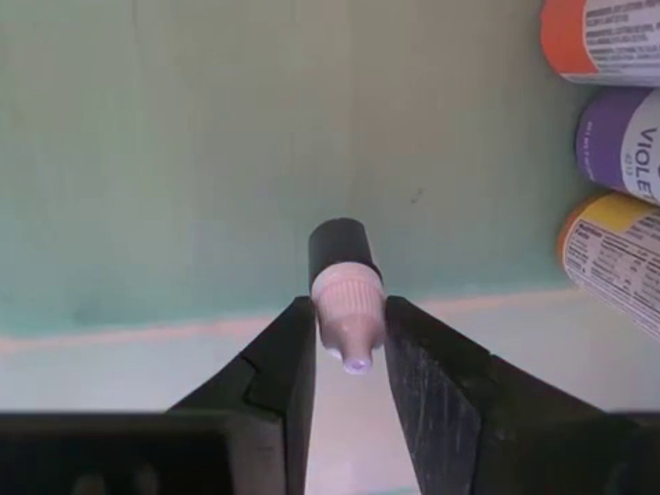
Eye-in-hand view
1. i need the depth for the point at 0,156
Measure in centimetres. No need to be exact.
12 centimetres
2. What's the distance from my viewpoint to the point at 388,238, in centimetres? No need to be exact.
15 centimetres
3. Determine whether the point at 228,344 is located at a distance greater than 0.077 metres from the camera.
Yes
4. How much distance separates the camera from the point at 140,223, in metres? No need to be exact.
0.14 metres
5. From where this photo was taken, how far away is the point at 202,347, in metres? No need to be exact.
0.15 metres
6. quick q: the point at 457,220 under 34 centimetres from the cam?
Yes
